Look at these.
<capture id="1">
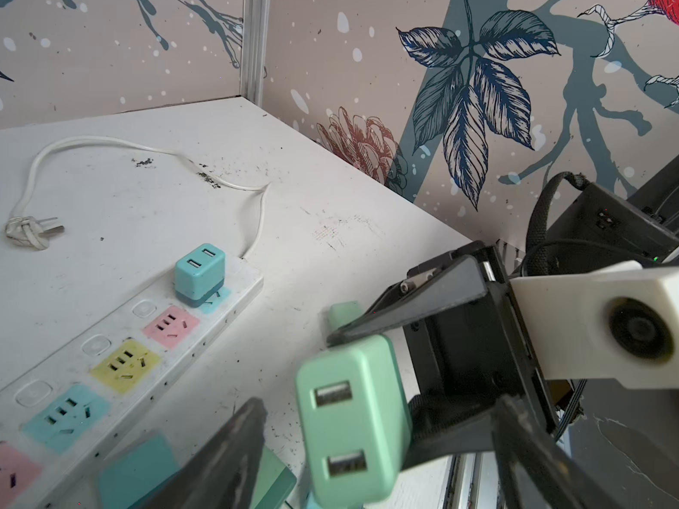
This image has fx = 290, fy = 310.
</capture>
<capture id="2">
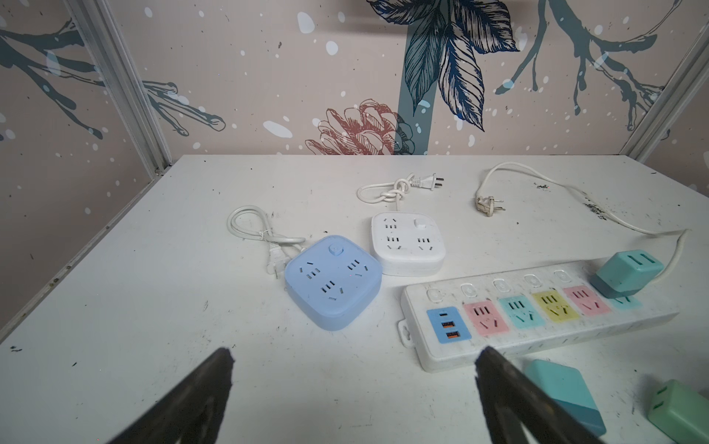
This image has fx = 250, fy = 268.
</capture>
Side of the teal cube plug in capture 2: right.
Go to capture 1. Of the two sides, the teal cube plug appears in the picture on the left.
